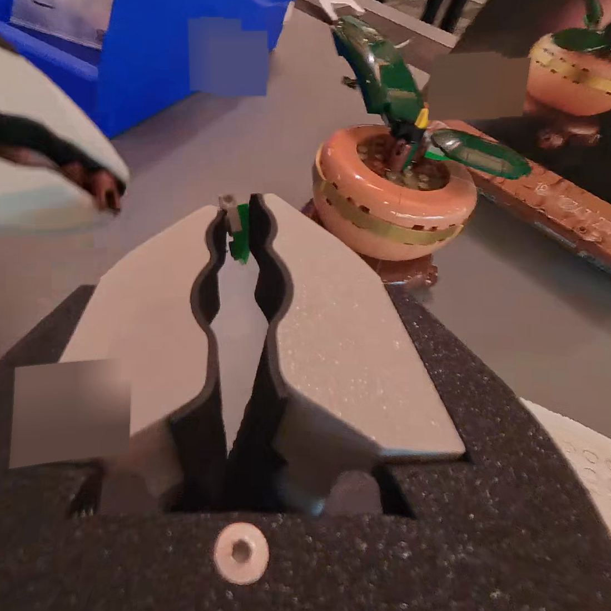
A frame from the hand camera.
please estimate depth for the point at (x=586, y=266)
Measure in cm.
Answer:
34.4 centimeters
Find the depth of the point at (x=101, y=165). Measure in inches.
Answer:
5.3 inches
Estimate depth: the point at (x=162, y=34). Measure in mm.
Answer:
257 millimeters
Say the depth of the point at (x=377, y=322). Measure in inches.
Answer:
3.5 inches
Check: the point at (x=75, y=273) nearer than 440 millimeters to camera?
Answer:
yes
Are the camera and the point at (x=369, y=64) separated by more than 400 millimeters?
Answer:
no
